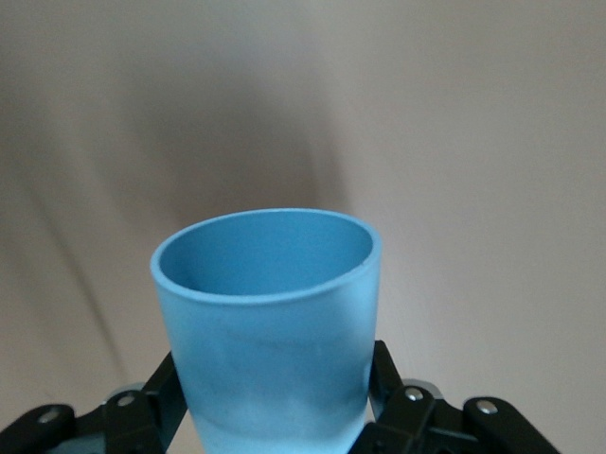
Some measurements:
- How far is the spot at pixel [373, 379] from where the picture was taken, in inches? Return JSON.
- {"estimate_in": 5.1}
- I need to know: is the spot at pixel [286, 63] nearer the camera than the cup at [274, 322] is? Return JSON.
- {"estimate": false}
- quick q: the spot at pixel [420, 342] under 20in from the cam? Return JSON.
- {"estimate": true}
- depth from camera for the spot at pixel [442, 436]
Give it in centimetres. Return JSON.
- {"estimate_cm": 10.2}
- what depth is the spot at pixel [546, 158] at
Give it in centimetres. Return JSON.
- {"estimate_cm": 22.5}
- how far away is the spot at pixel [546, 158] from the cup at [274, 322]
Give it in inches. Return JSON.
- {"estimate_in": 8.4}
